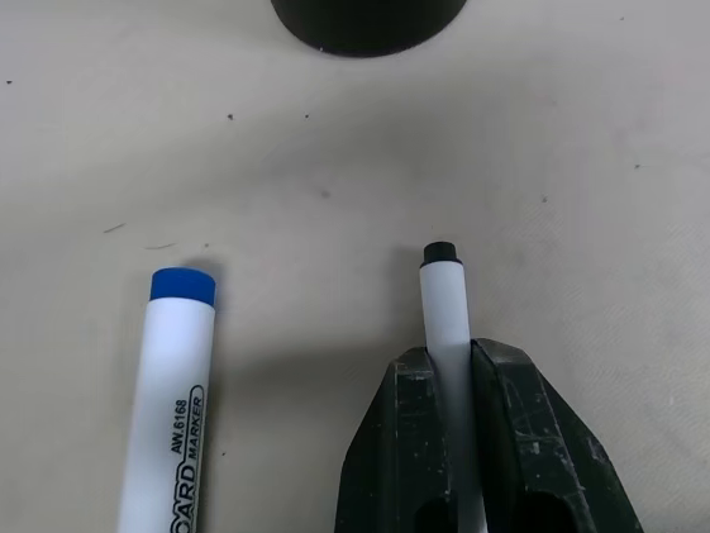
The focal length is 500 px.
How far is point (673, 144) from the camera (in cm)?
12.3
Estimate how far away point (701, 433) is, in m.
0.10
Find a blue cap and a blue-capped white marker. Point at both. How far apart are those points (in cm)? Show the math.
Blue cap: at (182, 285), depth ≈ 10.8 cm
Blue-capped white marker: at (167, 418), depth ≈ 10.0 cm
Gap in the image plane ≈ 2.7 cm
Depth gap = 10.8 - 10.0 = 0.8 cm
Total distance = sqrt(gap in the image plane^2 + depth gap^2) = sqrt(2.7^2 + 0.8^2) = 2.8 cm
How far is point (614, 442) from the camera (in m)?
0.10
